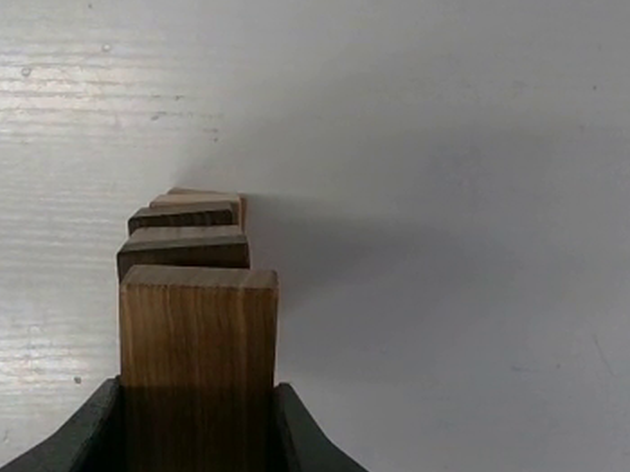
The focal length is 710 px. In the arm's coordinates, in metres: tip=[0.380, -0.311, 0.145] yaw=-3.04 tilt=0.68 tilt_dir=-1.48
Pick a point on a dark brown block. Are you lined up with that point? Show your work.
Dark brown block: at (197, 328)
Where the gripper would land, going straight down: (199, 390)
Gap right in the picture ~ 0.000 m
Gap up in the picture ~ 0.015 m
Picture right, in the arm's axes = (cos(yaw), sin(yaw)) = (cos(-3.04), sin(-3.04)) = (-0.995, -0.101)
Picture up, in the arm's axes = (-sin(yaw), cos(yaw)) = (0.101, -0.995)
Move = gap right * picture right + gap up * picture up = 0.000 * (-0.995, -0.101) + 0.015 * (0.101, -0.995) = (0.002, -0.015) m
Goal = tip + move = (0.380, -0.311) + (0.002, -0.015) = (0.382, -0.326) m
Length of the move = sqrt(0.002**2 + (-0.015)**2) = 0.015 m
Lined up (within 0.02 m)? 0.015 < 0.02, so yes
